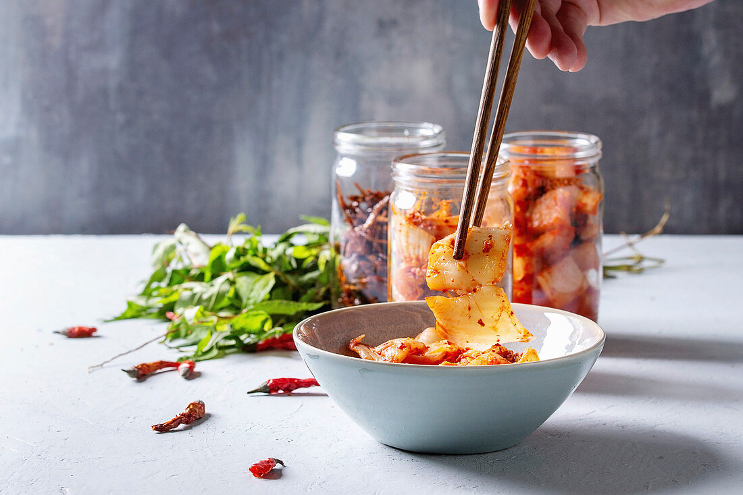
Q: distance between the shriveled dried pepper at <284, 385> and the fermented cabbage piece at <477, 319>? Answer in a sentence.
=> Measured point to point, the shriveled dried pepper at <284, 385> and the fermented cabbage piece at <477, 319> are 13.4 centimetres apart.
How far is the fermented cabbage piece at <477, 319> from where the picture was taken? Answer in a sentence.
=> From the lens, the fermented cabbage piece at <477, 319> is about 65.6 centimetres away.
please estimate depth for the shriveled dried pepper at <284, 385>
Answer in a sentence.
=> The distance between the camera and the shriveled dried pepper at <284, 385> comes out to 71.3 centimetres.
If I drew a straight line from pixel <736, 387> to the glass jar at <556, 219>, how long would it be? Answer in a sentence.
=> The real-world distance between pixel <736, 387> and the glass jar at <556, 219> is approximately 15.7 centimetres.
